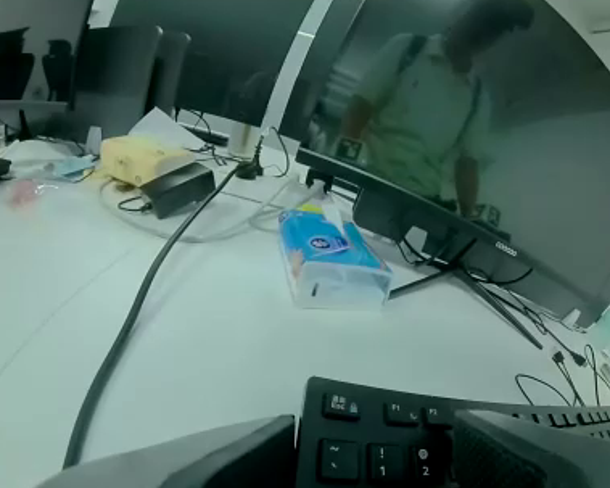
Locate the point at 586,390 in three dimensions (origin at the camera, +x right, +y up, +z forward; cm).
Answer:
(45.8, -22.5, 18.0)

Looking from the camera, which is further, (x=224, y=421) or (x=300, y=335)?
(x=300, y=335)

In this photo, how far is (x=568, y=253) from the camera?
26.5 cm

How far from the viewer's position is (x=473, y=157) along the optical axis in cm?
25.2

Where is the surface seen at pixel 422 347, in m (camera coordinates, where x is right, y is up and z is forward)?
(0.122, -0.107, 0.219)

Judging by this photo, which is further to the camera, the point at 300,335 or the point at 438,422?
the point at 300,335

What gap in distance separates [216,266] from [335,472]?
0.717 ft

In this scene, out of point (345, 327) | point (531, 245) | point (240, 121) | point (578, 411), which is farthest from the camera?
point (240, 121)

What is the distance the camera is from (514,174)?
0.247 metres

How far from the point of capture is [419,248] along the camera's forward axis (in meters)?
0.409

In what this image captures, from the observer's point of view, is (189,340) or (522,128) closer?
(189,340)

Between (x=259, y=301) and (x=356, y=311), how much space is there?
99 mm

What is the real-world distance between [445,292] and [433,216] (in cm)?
12.7

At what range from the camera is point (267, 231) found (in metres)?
0.352

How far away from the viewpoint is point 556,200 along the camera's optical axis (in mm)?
243

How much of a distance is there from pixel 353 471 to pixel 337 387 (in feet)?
0.131

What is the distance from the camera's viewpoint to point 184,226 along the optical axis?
9.80 inches

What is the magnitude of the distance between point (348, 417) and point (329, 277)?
13.7 centimetres

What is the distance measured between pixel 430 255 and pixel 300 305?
0.947ft

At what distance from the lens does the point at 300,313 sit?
22.5cm

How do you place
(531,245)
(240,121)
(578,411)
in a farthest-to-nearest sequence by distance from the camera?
(240,121) > (531,245) > (578,411)

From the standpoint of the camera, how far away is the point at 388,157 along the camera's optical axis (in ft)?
0.900

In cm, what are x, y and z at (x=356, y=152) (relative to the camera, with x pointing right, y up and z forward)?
(5.6, 10.8, 27.9)
